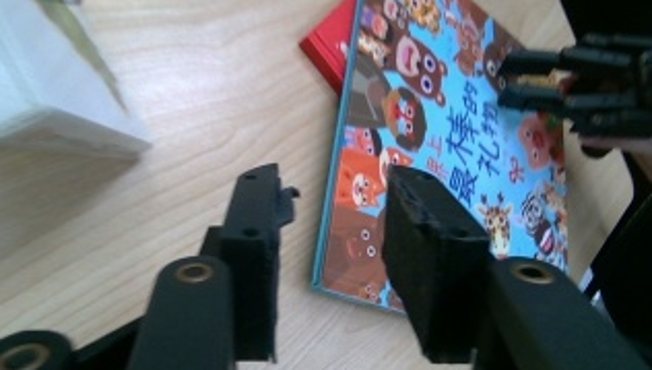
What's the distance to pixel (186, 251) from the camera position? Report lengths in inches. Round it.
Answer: Close to 8 inches.
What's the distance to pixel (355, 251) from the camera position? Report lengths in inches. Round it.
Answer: Close to 10 inches.
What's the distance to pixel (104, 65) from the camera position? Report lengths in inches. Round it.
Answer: Close to 7 inches.
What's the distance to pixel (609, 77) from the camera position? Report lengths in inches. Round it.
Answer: Close to 15 inches.
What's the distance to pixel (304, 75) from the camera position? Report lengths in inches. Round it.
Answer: Close to 11 inches.
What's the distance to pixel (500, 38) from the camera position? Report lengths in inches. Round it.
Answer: Close to 16 inches.
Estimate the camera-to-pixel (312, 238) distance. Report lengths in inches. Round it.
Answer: Roughly 10 inches from the viewpoint.
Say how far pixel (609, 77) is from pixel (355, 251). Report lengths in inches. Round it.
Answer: Close to 11 inches.
